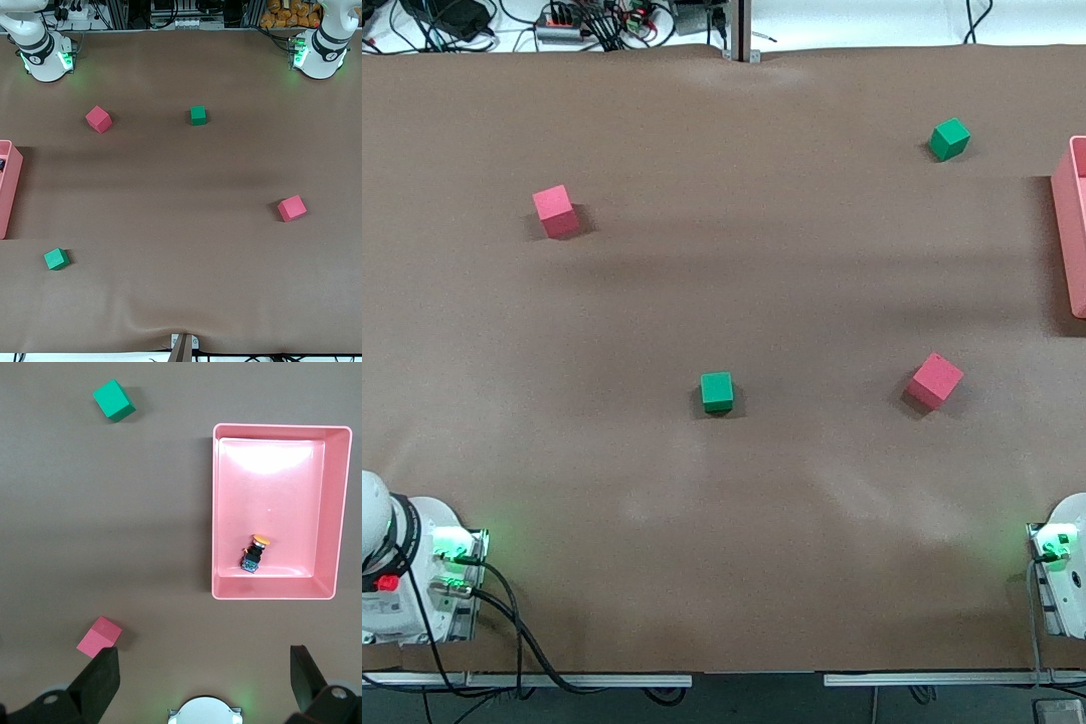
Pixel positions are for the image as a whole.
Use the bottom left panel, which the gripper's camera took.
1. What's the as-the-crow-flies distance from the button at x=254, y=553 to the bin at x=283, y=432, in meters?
Roughly 0.245 m
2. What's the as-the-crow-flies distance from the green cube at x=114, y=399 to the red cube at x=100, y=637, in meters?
Roughly 0.477 m
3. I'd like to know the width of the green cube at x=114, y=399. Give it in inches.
Roughly 2.1 in
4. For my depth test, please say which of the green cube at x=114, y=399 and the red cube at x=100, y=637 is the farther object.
The red cube
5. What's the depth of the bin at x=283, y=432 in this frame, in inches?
Roughly 21.3 in
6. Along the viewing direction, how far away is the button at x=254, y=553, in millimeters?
Roughly 620 mm
